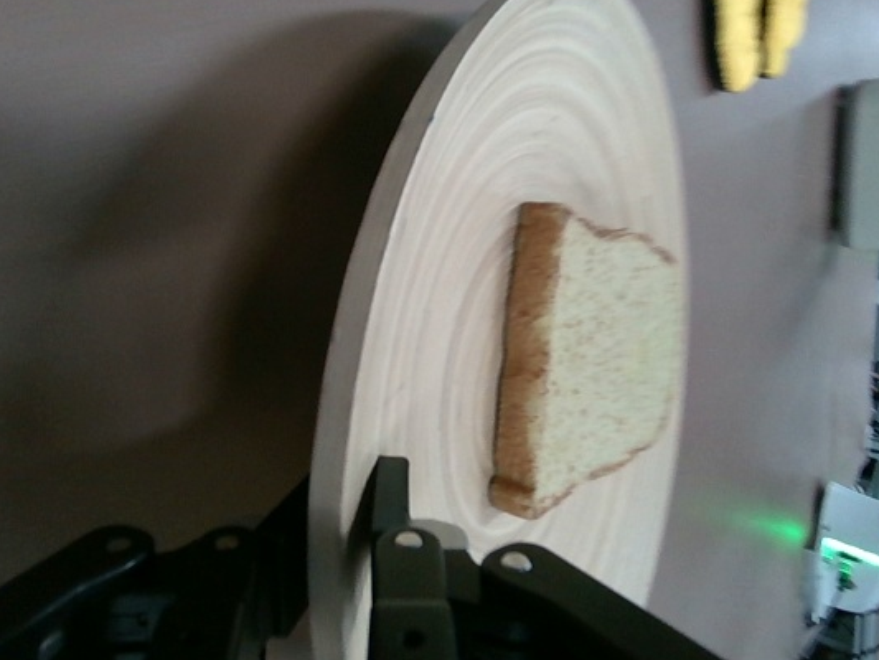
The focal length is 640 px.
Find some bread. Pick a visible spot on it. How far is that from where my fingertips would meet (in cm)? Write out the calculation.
Where the fingertips would meet: pixel (354, 517), depth: about 16.4 cm
Bread: pixel (596, 309), depth: about 25.6 cm
Ahead = object depth - fingertip depth = 25.6 - 16.4 = 9.2 cm
Right of the fingertips: about 9.1 cm
Down from the fingertips: about -4.9 cm
Distance = sqrt(ahead^2 + right^2 + down^2) = sqrt(9.2^2 + 9.1^2 + (-4.9)^2) = 13.8 cm
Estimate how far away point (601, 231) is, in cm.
25.0
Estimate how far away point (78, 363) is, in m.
0.15
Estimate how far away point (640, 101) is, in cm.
27.5
